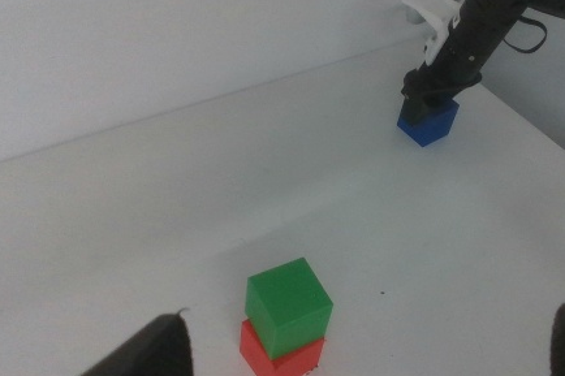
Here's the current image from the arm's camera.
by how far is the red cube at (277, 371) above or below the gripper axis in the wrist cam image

down 22 cm

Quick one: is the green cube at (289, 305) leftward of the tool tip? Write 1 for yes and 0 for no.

1

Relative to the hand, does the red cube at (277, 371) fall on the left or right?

left

